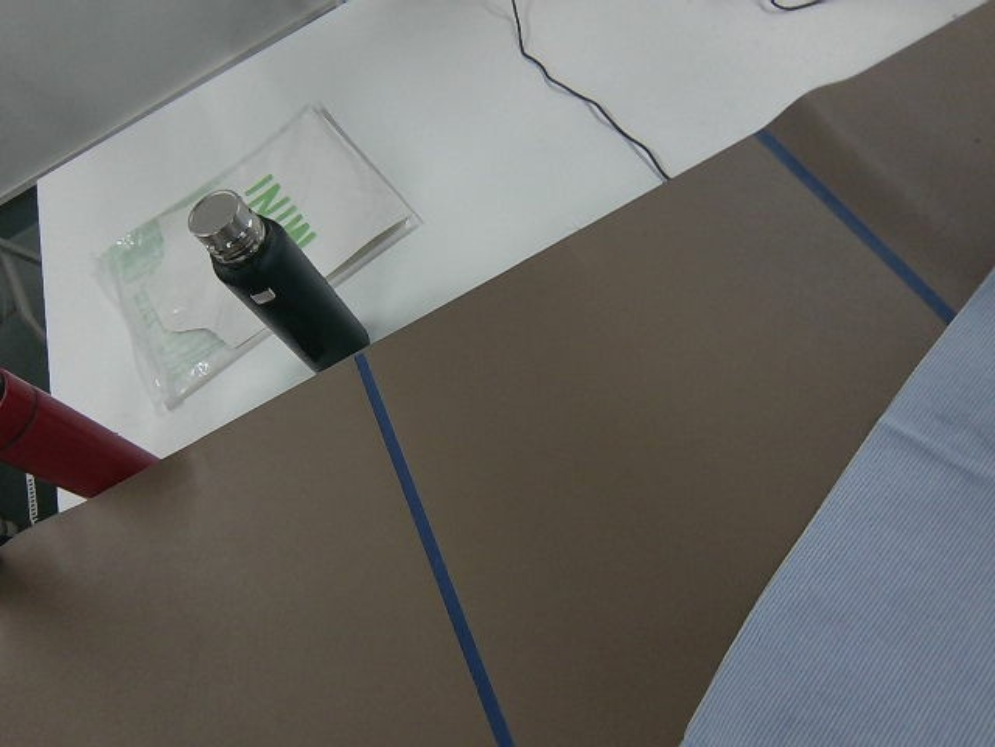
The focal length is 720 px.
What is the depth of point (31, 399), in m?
0.578
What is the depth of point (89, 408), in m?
0.843
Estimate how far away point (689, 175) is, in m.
0.628
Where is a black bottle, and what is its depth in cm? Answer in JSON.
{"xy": [260, 263], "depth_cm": 60.5}
